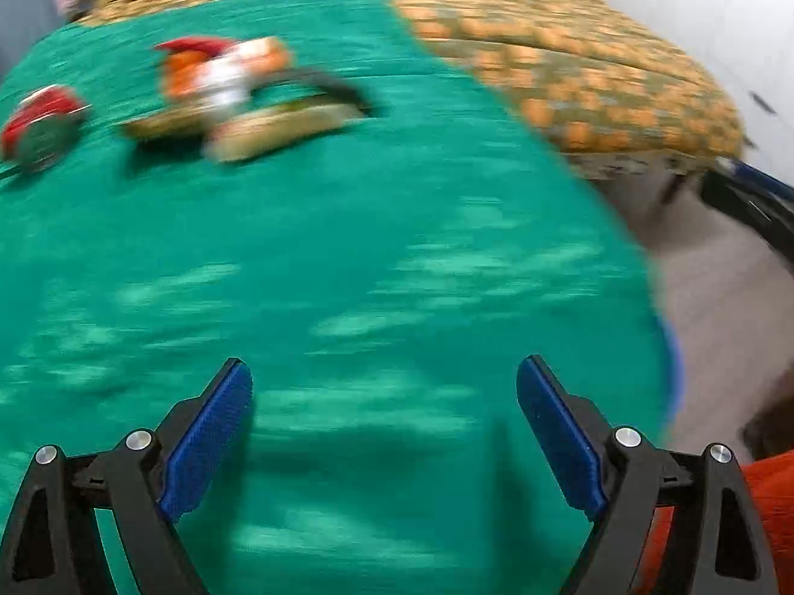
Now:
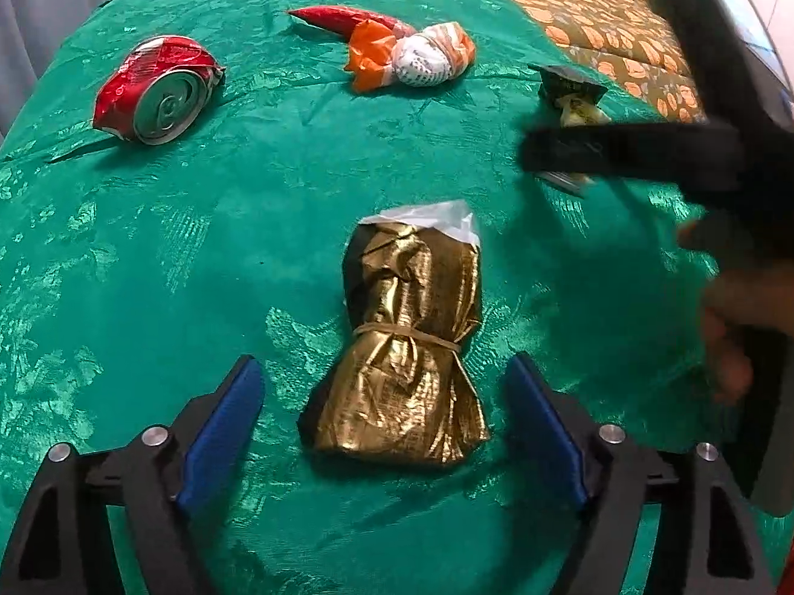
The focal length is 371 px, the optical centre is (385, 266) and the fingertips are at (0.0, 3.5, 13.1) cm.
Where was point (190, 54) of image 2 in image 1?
[60, 100]
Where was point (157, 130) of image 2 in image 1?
[34, 162]
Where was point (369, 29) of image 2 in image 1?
[185, 60]
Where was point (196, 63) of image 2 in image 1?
[64, 106]
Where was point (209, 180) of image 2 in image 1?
[53, 198]
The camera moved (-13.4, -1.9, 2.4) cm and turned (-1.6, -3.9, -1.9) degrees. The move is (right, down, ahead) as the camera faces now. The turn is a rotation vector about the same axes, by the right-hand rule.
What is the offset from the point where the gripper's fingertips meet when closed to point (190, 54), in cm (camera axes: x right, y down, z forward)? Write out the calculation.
Match in image 1: (60, 100)
Lens distortion: too large to triangulate
Estimated depth ≈ 18.9 cm
Right of the camera ≈ -12.8 cm
Down from the camera ≈ -13.9 cm
From the fingertips = (right, down, depth) - fingertips = (-12.8, -13.9, 18.9) - (0.0, 3.5, 13.1) = (-12.8, -17.4, 5.8) cm
Would the fingertips close on that exact spot? no
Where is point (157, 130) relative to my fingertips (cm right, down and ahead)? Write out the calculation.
Match in image 1: (34, 162)
Lens distortion: too large to triangulate
Estimated depth ≈ 18.5 cm
Right of the camera ≈ -14.0 cm
Down from the camera ≈ -8.4 cm
From the fingertips = (right, down, depth) - fingertips = (-14.0, -8.4, 18.5) - (0.0, 3.5, 13.1) = (-14.0, -11.9, 5.4) cm
Would the fingertips close on that exact spot? no
